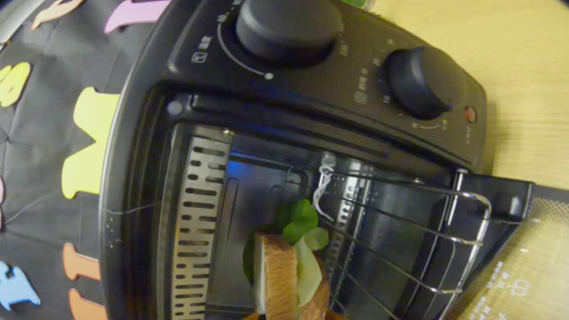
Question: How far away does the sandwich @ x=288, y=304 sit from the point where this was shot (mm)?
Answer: 102 mm

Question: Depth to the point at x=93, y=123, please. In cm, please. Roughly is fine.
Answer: 60 cm

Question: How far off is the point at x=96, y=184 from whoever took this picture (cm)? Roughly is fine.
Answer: 58 cm

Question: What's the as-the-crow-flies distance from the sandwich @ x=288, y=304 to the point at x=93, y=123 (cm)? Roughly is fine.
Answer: 78 cm

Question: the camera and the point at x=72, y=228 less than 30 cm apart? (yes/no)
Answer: no

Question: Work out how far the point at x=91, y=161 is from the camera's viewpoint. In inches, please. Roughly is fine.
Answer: 23 in

